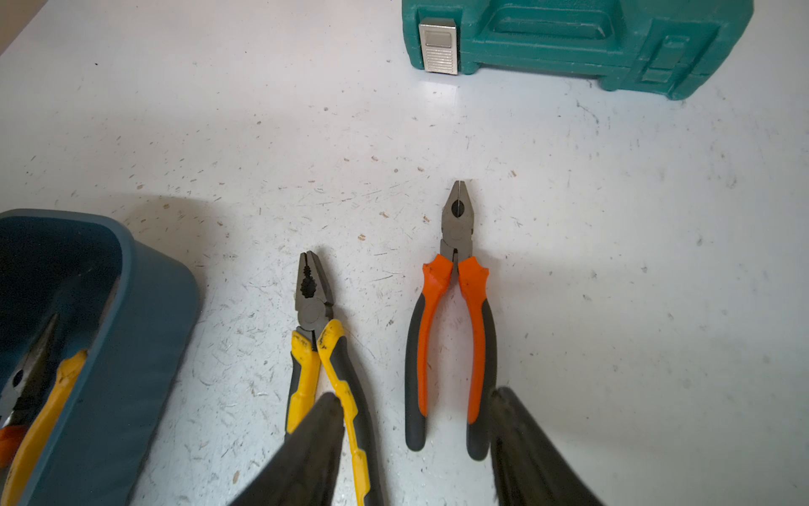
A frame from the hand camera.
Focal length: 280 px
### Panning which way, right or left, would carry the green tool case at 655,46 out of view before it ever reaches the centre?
Left

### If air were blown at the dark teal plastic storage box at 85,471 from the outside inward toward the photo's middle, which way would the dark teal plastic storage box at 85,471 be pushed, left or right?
Right

